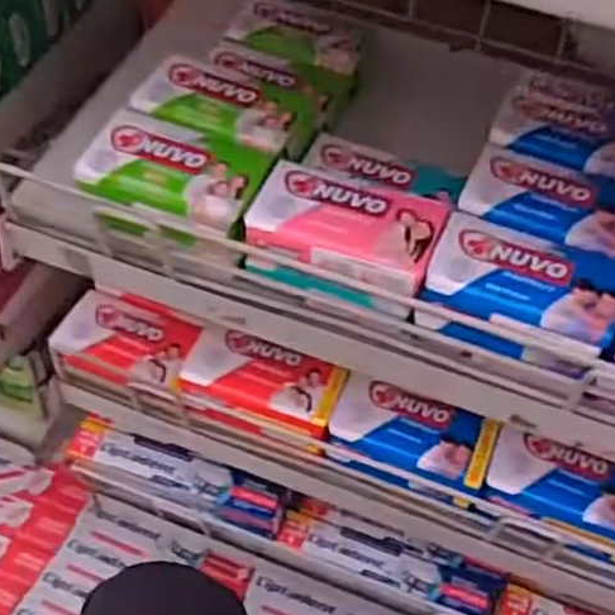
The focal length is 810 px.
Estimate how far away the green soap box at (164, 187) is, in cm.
38.4
